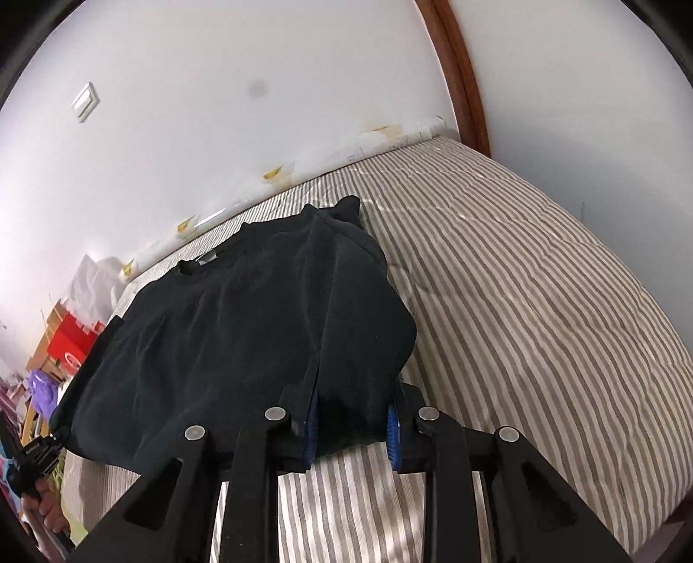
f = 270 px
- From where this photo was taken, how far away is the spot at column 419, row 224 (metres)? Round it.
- 0.28 m
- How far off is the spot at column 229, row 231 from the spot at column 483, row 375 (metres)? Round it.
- 0.47 m
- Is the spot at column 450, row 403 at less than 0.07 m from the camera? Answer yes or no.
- No
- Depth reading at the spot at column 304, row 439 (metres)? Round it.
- 0.07 m
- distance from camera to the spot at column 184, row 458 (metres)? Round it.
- 0.05 m
